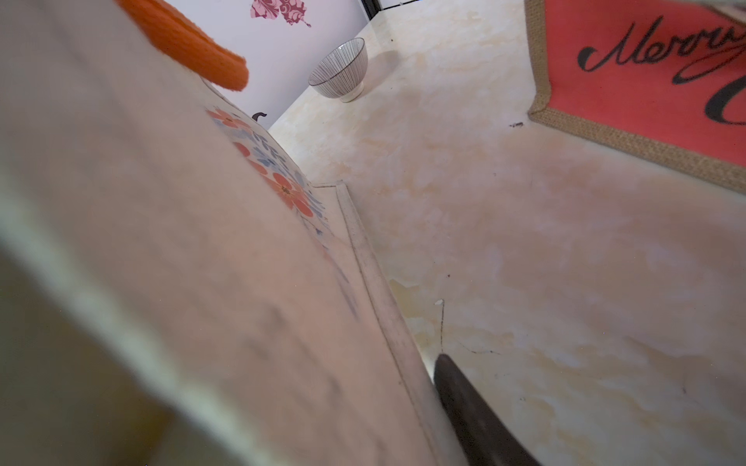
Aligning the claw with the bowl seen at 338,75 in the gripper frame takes 4.5 cm left and 10.0 cm up.
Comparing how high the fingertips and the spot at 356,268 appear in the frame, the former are lower.
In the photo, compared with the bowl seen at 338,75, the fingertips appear lower.
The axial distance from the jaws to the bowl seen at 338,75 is 40.5 cm.
